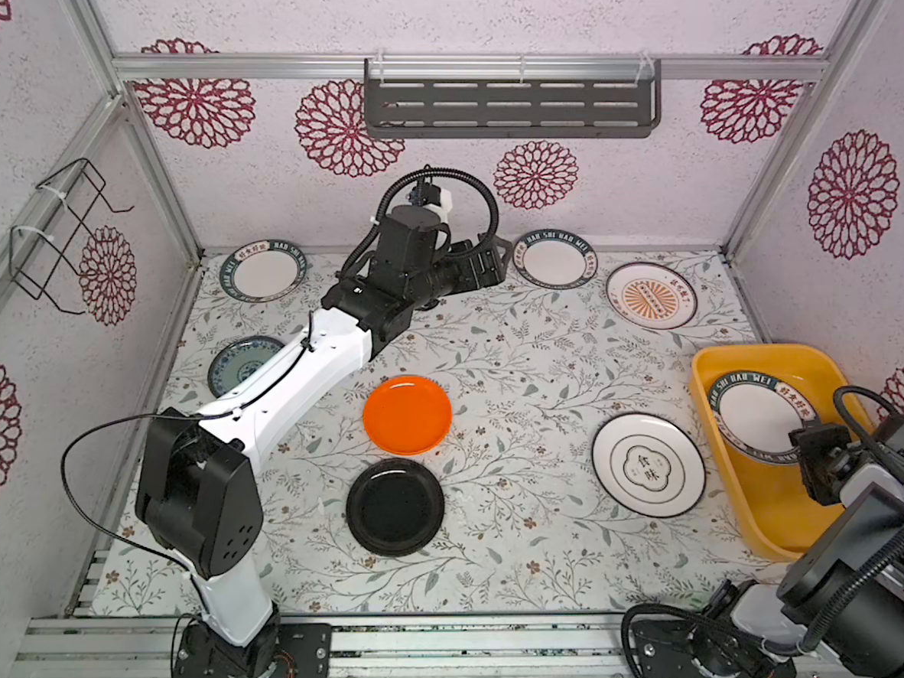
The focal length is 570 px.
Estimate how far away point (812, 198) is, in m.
1.041
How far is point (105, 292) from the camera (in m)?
0.976
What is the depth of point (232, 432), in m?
0.470
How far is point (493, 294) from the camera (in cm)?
117.1
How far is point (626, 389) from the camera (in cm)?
102.8
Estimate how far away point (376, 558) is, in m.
0.833
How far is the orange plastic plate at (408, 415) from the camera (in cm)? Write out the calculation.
Opposite edges: (378, 385), (439, 445)
Physical size ≈ 14.8 cm
Size in the image = √((439 − 378)² + (445 − 385)²) = 86 px
Depth = focal length × physical size ÷ size in the image = 570 × 14.8 ÷ 86 = 98.1 cm
